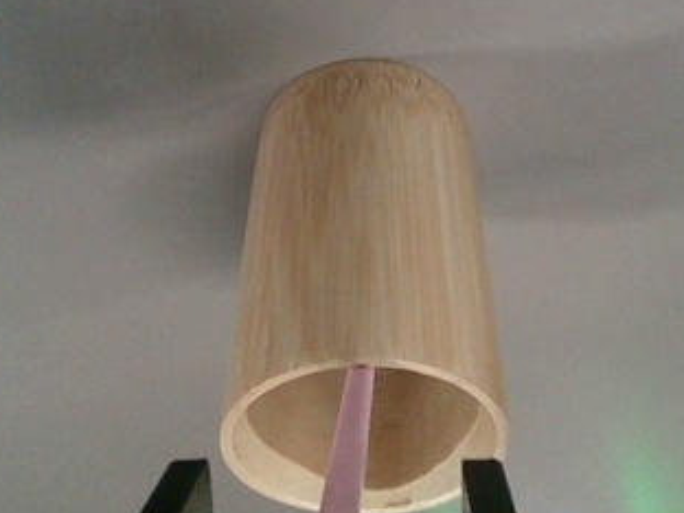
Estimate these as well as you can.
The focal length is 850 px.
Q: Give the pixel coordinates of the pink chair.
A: Not visible.
